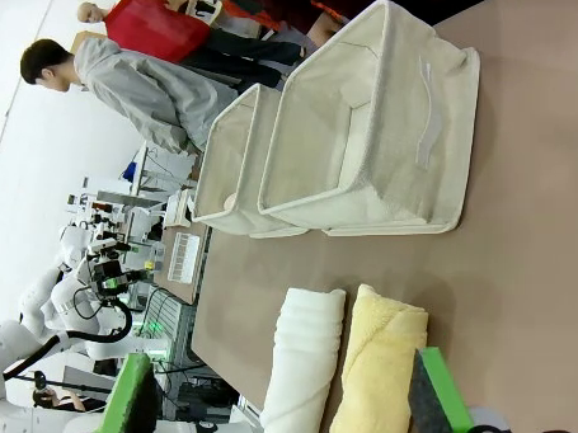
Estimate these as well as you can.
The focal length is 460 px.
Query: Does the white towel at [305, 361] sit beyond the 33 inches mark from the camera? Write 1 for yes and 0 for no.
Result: 0
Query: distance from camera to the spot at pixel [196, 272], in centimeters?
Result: 195.0 centimeters
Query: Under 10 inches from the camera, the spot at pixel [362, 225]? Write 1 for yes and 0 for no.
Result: 0
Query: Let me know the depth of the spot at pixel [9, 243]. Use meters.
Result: 4.541 meters
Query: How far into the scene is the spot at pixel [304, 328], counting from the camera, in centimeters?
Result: 56.7 centimeters
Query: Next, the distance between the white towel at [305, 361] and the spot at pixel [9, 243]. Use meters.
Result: 5.093 meters
